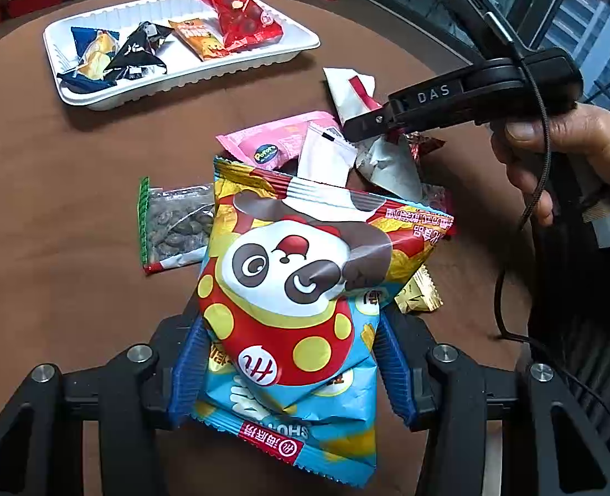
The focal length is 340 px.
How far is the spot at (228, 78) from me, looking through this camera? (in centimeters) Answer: Around 32.4 centimeters.
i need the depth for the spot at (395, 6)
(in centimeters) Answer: 203.4 centimeters.
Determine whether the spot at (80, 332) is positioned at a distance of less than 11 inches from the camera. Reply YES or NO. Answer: YES
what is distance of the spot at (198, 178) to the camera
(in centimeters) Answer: 24.8 centimeters, roughly.
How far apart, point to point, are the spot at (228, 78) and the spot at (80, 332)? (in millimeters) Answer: Straight line: 285 millimeters.
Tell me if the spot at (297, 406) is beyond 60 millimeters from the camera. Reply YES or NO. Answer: YES
